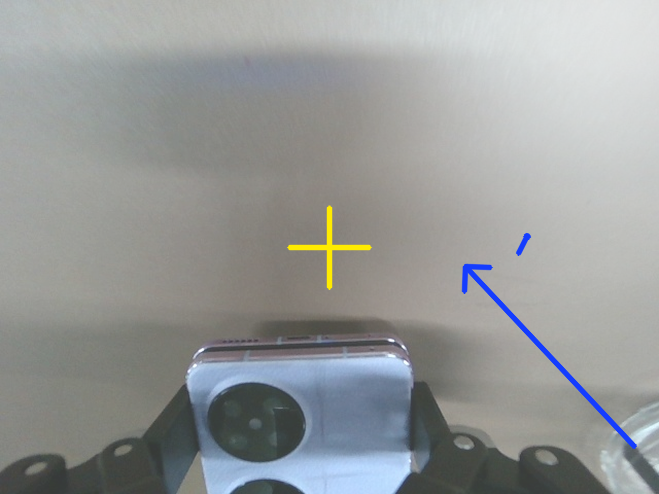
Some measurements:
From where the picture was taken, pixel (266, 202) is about thirteen centimetres away.
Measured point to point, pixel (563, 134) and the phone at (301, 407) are eleven centimetres apart.
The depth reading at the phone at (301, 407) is thirteen centimetres.
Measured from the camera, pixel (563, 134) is eleven centimetres away.
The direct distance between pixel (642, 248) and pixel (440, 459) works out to nine centimetres.
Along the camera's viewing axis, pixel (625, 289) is thirteen centimetres out.
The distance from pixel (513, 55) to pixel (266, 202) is eight centimetres.
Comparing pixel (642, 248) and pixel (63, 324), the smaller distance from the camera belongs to pixel (642, 248).
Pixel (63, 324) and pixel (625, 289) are twenty-one centimetres apart.
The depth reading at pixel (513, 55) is eleven centimetres.
